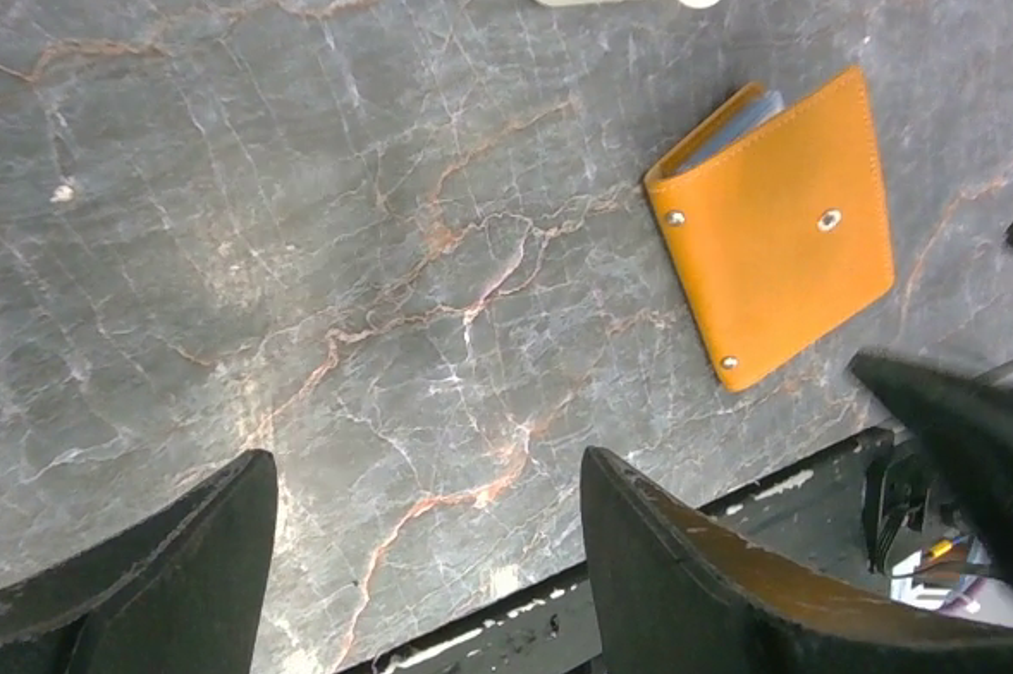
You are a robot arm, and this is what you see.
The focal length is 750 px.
### Measure the width of the card holder from the image. Reply in plain English.
A gripper closing on the card holder needs an opening of about 9.1 centimeters.

### How far does the camera sit from the card holder? Reply in plain English.
The z-distance from the camera to the card holder is 27.7 centimeters.

